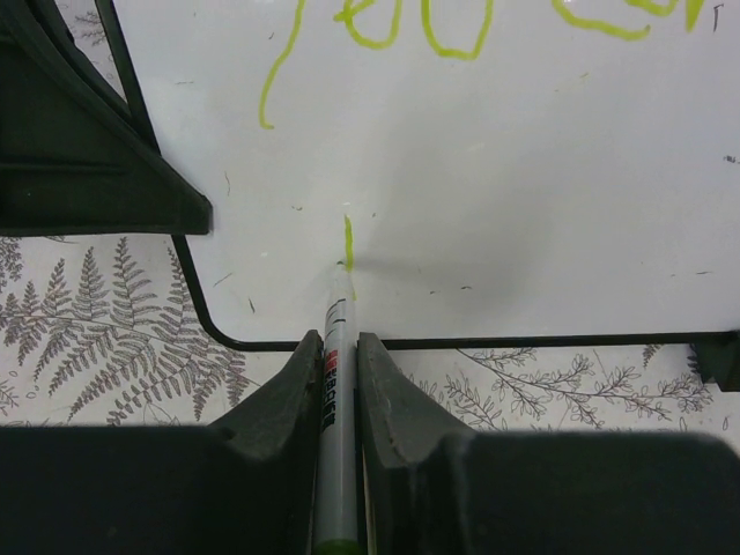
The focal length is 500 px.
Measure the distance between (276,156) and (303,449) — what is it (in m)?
0.132

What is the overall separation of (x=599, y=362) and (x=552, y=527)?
0.240 meters

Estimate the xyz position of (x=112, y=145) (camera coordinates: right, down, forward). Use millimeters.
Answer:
(-91, -47, 173)

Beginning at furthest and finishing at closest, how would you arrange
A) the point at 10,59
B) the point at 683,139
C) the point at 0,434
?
the point at 683,139 > the point at 10,59 > the point at 0,434

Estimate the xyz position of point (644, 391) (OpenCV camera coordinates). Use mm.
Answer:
(130, 54, 241)

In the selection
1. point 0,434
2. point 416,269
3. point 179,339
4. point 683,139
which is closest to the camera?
point 0,434

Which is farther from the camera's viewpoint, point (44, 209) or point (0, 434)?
point (44, 209)

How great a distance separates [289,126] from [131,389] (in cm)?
16.0

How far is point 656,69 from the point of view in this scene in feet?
0.537

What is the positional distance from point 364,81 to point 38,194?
0.402 feet

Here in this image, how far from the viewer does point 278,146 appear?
0.603ft

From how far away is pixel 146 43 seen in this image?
0.540 feet

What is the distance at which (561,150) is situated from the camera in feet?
0.588

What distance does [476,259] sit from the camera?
20.5 cm

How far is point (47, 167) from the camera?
16.6cm

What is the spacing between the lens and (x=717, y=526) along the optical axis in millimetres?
31

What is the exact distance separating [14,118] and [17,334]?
0.149m

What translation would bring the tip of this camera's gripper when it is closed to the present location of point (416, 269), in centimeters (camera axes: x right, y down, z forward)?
(2.7, -2.3, 6.1)

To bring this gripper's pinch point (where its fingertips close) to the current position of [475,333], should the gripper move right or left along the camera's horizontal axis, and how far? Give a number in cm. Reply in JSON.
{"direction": "right", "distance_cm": 5.5}

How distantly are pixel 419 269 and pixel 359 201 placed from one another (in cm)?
3.9

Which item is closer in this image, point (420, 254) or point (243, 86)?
point (243, 86)

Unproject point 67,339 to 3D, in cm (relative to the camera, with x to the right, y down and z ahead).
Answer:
(-16.2, 3.3, 25.8)

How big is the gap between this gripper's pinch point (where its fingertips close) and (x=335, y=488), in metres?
0.063

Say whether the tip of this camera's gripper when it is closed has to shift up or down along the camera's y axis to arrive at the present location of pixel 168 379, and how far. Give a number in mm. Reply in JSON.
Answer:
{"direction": "down", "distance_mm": 32}

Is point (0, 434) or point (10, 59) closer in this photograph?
point (0, 434)

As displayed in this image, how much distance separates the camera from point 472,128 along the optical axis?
177 mm

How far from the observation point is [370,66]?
167 millimetres
